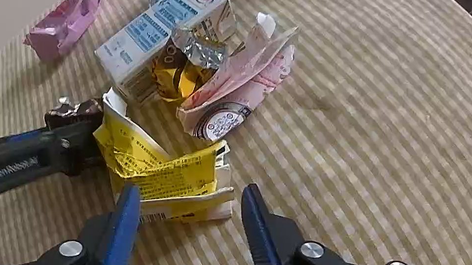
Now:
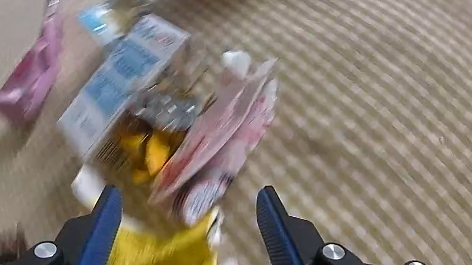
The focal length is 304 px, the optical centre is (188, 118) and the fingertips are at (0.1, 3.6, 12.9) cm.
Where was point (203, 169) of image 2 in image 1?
[227, 99]
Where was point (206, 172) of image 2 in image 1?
[228, 104]
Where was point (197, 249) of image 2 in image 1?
[203, 171]
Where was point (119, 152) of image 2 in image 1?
[150, 82]
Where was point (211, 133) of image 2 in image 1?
[236, 75]
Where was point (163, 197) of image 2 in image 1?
[190, 114]
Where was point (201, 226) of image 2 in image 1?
[212, 151]
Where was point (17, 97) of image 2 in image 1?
[53, 32]
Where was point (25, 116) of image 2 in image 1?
[59, 49]
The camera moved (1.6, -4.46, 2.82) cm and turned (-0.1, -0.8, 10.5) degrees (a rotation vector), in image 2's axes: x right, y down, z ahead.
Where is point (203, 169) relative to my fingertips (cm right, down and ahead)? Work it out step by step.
In image 1: (227, 99)
Lens distortion: small
Corrected for the turn = (227, 99) rotated by (0.1, 0.8, -10.5) degrees = (227, 91)
Shift in y = 91 - 169 = -78 px
Pixels from centre = 91 - 118 = -27 px
Depth = (focal length * move down - pixels from centre * move ahead) / shift = (304 * (-4.46) - (-27) * 2.82) / (-78) = (-1355.84 - (-76.14)) / (-78) = -1279.7 / (-78) = 16.4 cm
Right of the camera = (x - centre x) * depth / focal length = (203 - 188) * 16.4 / 304 = 0.8 cm
Down from the camera = (y - centre y) * depth / focal length = (169 - 118) * 16.4 / 304 = 2.8 cm
From the fingertips = (right, down, depth) - fingertips = (0.8, 2.8, 16.4) - (0.1, 3.6, 12.9) = (0.7, -0.8, 3.5) cm
Between the fingers? no
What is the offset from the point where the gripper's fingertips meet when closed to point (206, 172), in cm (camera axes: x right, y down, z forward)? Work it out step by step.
In image 1: (228, 104)
Lens distortion: small
Corrected for the turn = (228, 104) rotated by (0.1, 0.8, -10.5) degrees = (229, 96)
Shift in y = 96 - 172 = -76 px
Pixels from centre = 96 - 118 = -22 px
Depth = (focal length * move down - pixels from centre * move ahead) / shift = (304 * (-4.46) - (-22) * 2.82) / (-76) = (-1355.84 - (-62.04)) / (-76) = -1293.8 / (-76) = 17.0 cm
Right of the camera = (x - centre x) * depth / focal length = (206 - 188) * 17.0 / 304 = 1.0 cm
Down from the camera = (y - centre y) * depth / focal length = (172 - 118) * 17.0 / 304 = 3.0 cm
From the fingertips = (right, down, depth) - fingertips = (1.0, 3.0, 17.0) - (0.1, 3.6, 12.9) = (0.9, -0.6, 4.1) cm
Between the fingers? no
